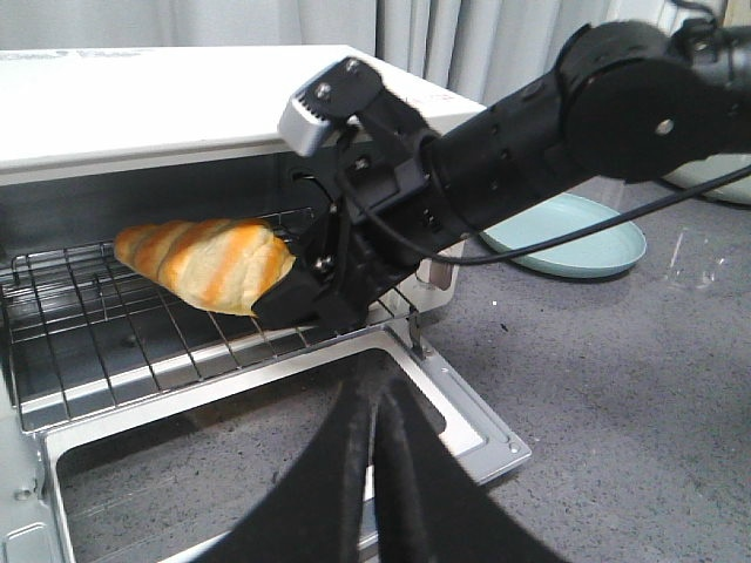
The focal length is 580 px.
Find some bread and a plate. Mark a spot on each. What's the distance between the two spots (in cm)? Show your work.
Bread: at (205, 265), depth ≈ 35.9 cm
Plate: at (572, 255), depth ≈ 65.1 cm
Gap across the image ≈ 32.5 cm
Depth gap = 65.1 - 35.9 = 29.2 cm
Distance = √(gap across the image² + depth gap²) = √(32.5² + 29.2²) = 43.7 cm
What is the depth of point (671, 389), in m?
0.476
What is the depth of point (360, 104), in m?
0.293
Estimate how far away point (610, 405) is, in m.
0.455
